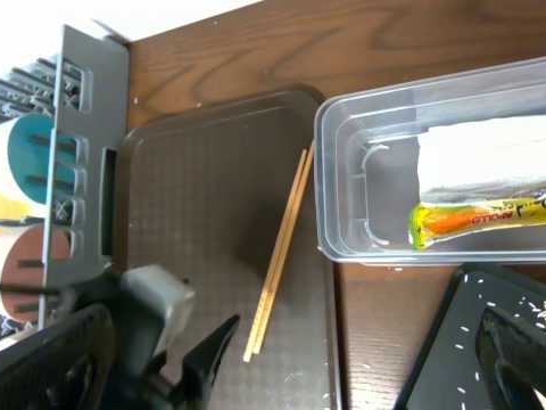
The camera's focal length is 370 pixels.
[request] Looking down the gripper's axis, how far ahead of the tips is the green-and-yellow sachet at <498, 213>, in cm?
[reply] 20.5 centimetres
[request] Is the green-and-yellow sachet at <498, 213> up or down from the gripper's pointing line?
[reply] down
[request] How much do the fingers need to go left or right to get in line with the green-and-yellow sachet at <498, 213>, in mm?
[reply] 173 millimetres to the right
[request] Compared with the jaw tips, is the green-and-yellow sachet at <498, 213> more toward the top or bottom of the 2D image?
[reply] top
